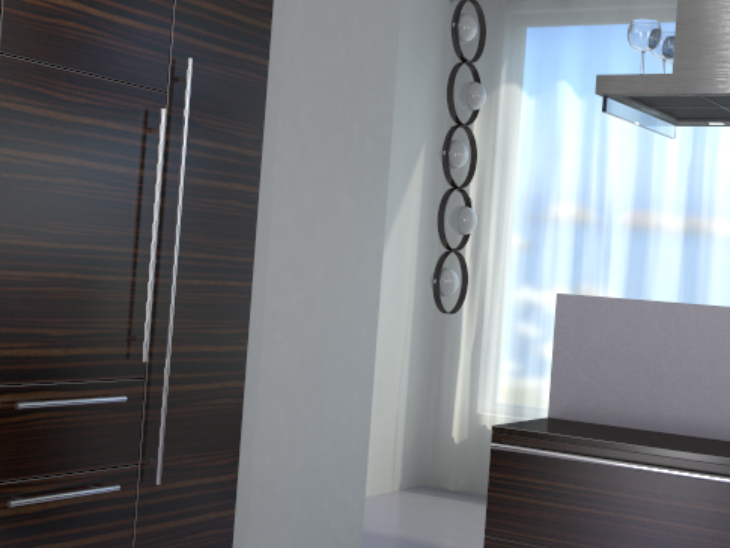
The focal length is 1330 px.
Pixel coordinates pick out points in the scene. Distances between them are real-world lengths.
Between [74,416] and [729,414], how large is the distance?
217 cm

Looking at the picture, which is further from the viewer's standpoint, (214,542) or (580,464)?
(214,542)

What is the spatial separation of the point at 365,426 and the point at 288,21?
189cm

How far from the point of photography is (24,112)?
13.3ft

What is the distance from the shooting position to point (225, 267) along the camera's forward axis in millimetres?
4999

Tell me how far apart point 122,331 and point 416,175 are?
389 cm

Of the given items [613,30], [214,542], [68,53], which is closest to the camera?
[68,53]

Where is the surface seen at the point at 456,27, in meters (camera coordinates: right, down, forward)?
(0.49, -1.30, 7.05)

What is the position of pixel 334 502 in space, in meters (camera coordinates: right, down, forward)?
(-0.13, 1.01, 5.91)

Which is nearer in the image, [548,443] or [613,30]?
[548,443]

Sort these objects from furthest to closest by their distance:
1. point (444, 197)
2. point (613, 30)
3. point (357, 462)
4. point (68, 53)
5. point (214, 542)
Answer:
point (613, 30) → point (444, 197) → point (357, 462) → point (214, 542) → point (68, 53)

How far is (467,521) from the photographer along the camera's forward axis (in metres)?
7.35

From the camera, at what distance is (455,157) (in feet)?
23.1

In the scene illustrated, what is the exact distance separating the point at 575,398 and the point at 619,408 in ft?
0.54

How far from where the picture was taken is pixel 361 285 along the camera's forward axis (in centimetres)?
599

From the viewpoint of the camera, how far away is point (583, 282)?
7.89 m

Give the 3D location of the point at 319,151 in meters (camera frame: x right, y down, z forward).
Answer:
(-0.19, -0.52, 5.62)

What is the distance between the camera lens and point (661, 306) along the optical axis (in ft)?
15.2

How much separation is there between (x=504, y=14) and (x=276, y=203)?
3.37m

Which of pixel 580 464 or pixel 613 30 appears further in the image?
pixel 613 30

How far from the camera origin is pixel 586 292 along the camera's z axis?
7.88 metres

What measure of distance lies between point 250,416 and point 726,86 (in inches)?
86.7

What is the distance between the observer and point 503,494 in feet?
14.4
